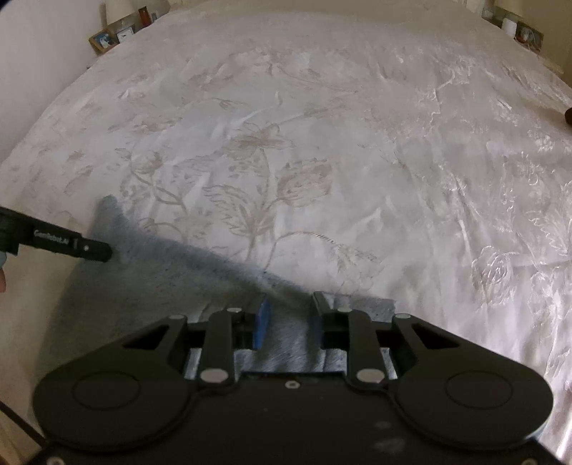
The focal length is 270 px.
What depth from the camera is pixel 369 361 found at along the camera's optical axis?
0.213ft

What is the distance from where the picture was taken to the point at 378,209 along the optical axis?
0.226 meters

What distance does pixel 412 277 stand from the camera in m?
0.199

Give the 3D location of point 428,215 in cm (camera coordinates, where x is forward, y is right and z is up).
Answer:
(22.4, 12.7, 2.8)

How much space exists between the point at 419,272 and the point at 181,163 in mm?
265

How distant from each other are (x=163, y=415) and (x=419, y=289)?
0.657 ft

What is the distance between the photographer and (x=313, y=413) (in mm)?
48

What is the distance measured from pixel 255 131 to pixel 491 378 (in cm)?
30.6

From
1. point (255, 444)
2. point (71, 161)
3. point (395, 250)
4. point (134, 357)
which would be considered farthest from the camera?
point (71, 161)

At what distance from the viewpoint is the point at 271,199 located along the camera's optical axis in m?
0.236

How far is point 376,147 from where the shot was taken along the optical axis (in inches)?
10.41

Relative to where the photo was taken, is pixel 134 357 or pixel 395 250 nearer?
pixel 134 357

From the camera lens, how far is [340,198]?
0.762ft

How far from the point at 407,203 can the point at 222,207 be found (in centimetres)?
17.0

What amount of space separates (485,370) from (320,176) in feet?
0.723

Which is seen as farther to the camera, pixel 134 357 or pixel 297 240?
pixel 297 240

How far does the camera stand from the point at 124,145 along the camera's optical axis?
1.020 feet

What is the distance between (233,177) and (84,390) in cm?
23.4

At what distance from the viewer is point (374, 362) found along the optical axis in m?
0.065

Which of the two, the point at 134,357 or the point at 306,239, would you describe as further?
the point at 306,239

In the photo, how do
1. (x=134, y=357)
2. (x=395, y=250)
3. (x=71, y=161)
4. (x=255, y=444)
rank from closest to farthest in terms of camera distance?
(x=255, y=444)
(x=134, y=357)
(x=395, y=250)
(x=71, y=161)

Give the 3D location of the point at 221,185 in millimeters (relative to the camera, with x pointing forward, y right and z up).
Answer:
(249, -68, 58)

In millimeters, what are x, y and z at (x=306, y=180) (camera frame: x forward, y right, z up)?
(245, 14, 61)
